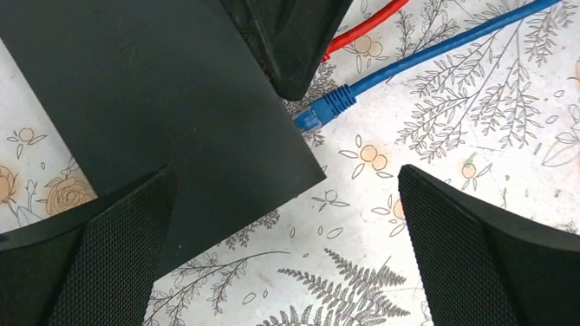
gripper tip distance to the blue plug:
0.051 meters.
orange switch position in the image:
Not in this picture.
